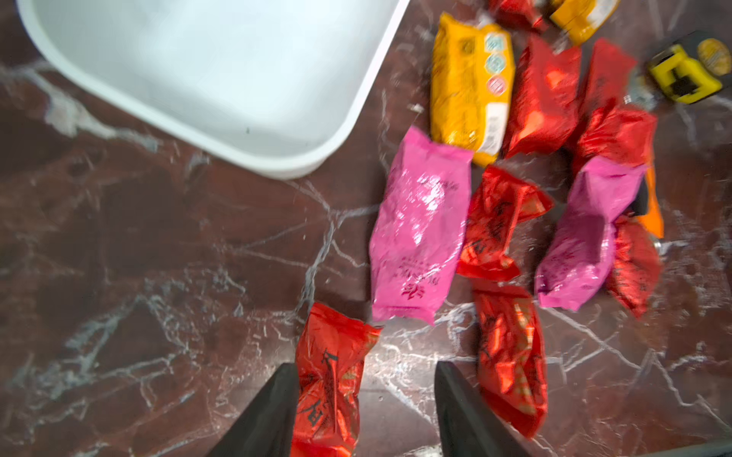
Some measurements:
<question>Which is more close to camera, the point at (x=135, y=202) or the point at (x=666, y=368)?</question>
<answer>The point at (x=135, y=202)</answer>
<question>Which is more close to camera, the point at (x=664, y=373) or the point at (x=348, y=214)?</question>
<answer>The point at (x=348, y=214)</answer>
<question>Which is more close to camera, the point at (x=595, y=115) or the point at (x=655, y=182)?</question>
<answer>The point at (x=595, y=115)</answer>
<question>How distant is the point at (x=135, y=202) from the point at (x=601, y=47)?</question>
<answer>42.9 cm</answer>
<question>How far away from the viewer does the point at (x=601, y=47) sit?</question>
<answer>25.6 cm</answer>
<question>How far is the point at (x=595, y=115) from the point at (x=348, y=214)?</question>
<answer>23.6 cm</answer>
